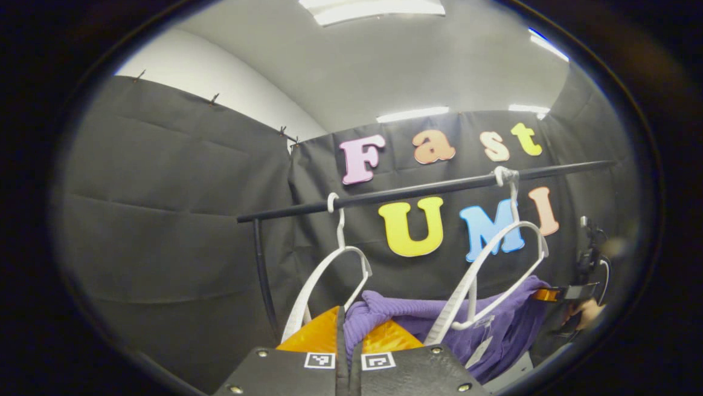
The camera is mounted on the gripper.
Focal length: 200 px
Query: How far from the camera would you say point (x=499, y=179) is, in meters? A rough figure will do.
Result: Looks like 0.22 meters.
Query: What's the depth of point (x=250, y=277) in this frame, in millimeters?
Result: It's about 721 millimeters away.
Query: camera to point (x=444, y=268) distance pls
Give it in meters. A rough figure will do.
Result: The depth is 0.81 meters.
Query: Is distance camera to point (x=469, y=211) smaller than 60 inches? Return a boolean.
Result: true
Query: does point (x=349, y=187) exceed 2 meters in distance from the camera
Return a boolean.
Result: false
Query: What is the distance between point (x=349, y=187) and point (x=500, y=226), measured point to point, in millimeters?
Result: Approximately 889 millimeters.
